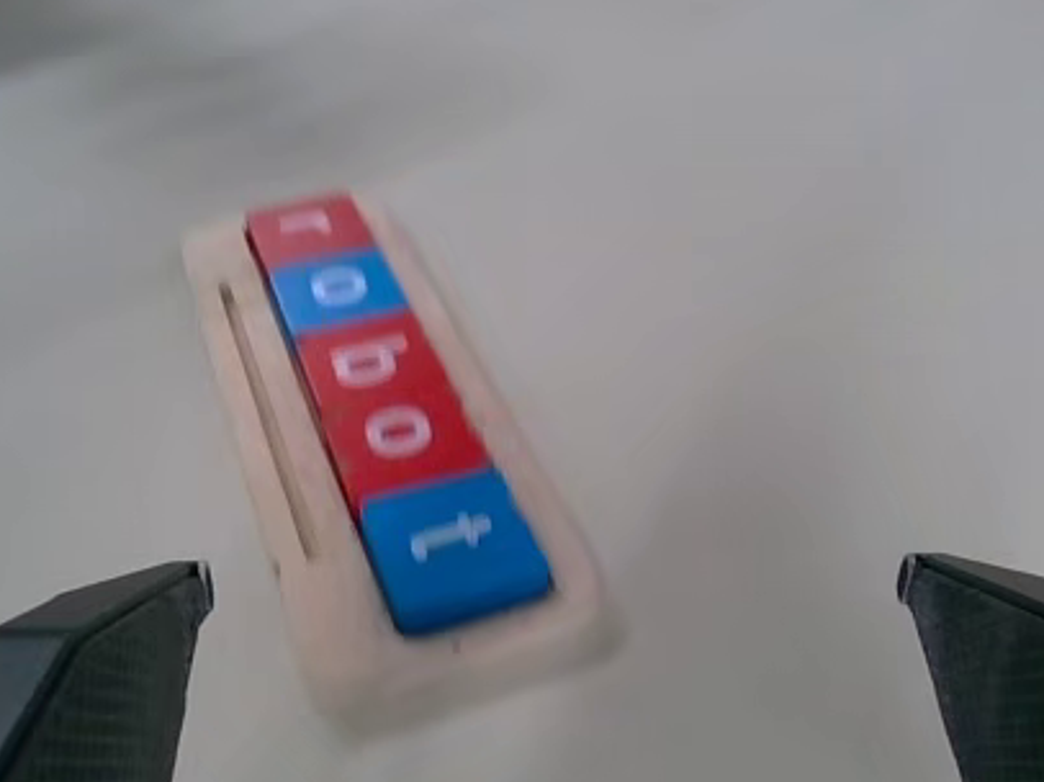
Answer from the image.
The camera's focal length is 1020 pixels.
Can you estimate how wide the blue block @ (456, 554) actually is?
33 mm.
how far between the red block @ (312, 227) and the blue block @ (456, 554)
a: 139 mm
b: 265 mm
a
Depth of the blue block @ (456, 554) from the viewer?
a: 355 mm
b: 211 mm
b
